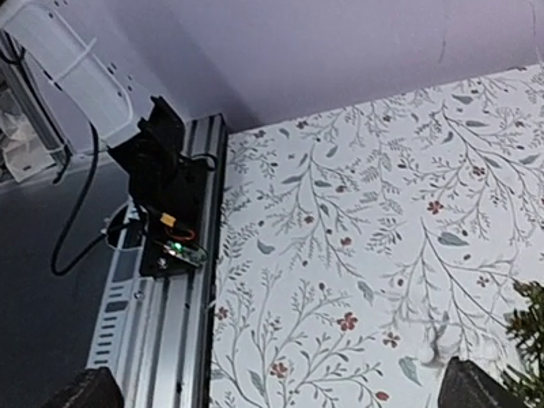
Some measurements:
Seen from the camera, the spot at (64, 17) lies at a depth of 40.2 centimeters.
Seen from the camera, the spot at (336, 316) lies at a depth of 42.9 centimeters.
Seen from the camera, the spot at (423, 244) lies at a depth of 45.7 centimeters.
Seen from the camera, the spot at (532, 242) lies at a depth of 41.4 centimeters.
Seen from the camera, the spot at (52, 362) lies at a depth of 46.8 centimeters.
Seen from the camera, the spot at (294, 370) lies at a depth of 40.0 centimeters.
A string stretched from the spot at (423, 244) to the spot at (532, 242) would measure 11.4 centimeters.
